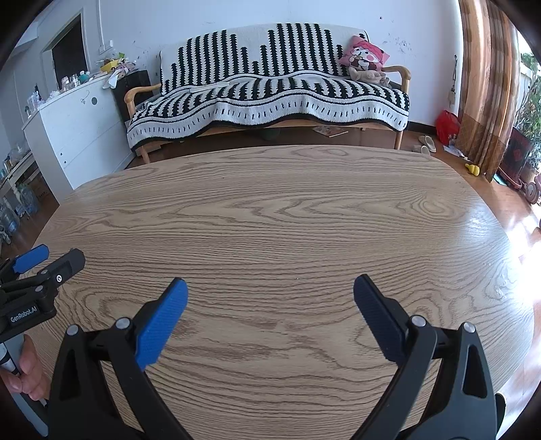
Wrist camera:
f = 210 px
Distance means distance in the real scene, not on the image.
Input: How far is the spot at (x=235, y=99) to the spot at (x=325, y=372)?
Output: 105.1 cm
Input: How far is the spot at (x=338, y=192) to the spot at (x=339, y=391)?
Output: 26.9 cm
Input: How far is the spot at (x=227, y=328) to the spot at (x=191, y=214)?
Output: 18.4 cm
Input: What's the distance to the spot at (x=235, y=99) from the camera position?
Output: 86.9 cm
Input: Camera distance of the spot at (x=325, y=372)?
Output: 14.4 cm
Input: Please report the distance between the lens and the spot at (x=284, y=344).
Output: 16.8 cm
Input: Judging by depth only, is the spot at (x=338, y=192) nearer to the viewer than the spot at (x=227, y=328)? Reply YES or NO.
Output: NO
